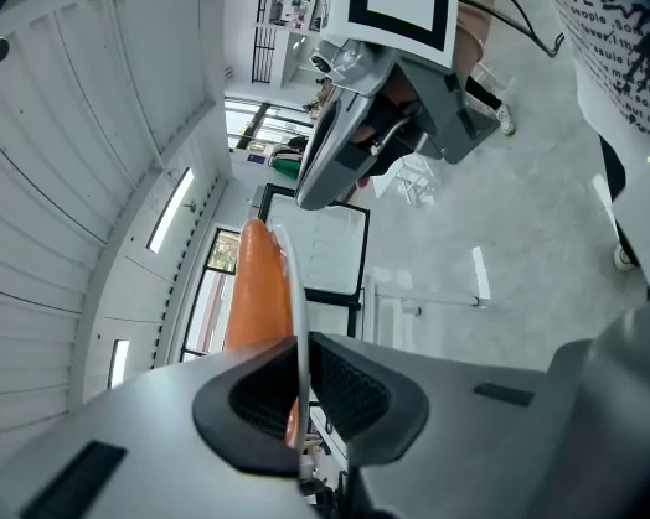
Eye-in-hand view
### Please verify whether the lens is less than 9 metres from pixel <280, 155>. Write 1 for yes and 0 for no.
1

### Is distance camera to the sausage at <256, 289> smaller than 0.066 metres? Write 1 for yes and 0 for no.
0

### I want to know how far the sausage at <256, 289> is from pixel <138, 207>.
2.30 metres

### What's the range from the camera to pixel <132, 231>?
1.30 metres

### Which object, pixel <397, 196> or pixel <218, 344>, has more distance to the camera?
pixel <218, 344>

